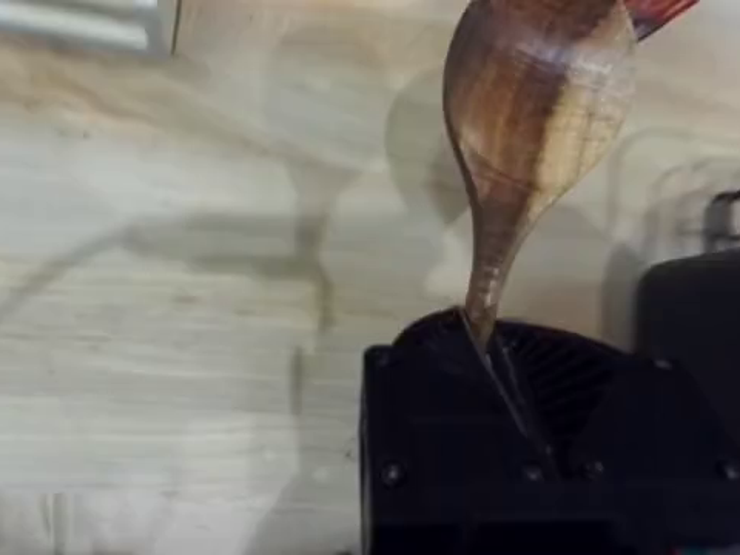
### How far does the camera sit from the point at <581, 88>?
19.1 centimeters

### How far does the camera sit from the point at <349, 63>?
32.0 centimeters

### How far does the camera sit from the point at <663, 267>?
30.4 centimeters

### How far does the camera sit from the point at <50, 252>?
27.7 centimeters

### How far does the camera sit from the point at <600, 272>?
35.4 centimeters

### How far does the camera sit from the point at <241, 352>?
29.8 centimeters

